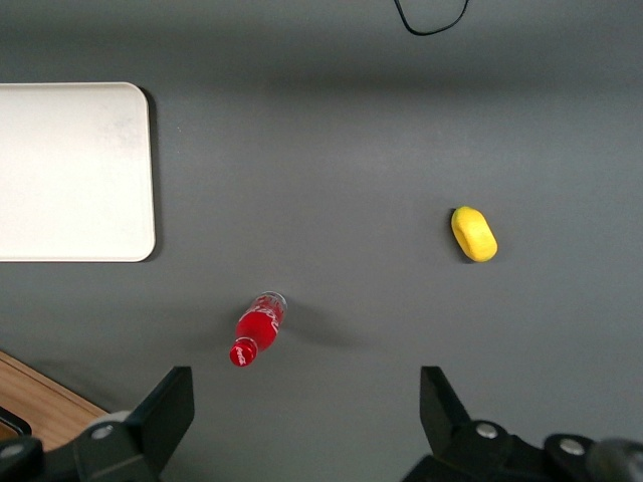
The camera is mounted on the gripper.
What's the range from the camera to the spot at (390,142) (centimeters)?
The camera is 58.4 centimeters from the spot at (390,142).
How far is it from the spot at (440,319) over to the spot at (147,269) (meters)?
Looks like 0.473 meters.
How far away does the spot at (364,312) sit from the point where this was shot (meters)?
It's 0.615 meters away.
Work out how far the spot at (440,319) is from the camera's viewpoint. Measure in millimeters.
Maybe 614 millimeters.
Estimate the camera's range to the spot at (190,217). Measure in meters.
It's about 0.602 meters away.
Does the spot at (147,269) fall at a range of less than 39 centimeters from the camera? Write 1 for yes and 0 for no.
0
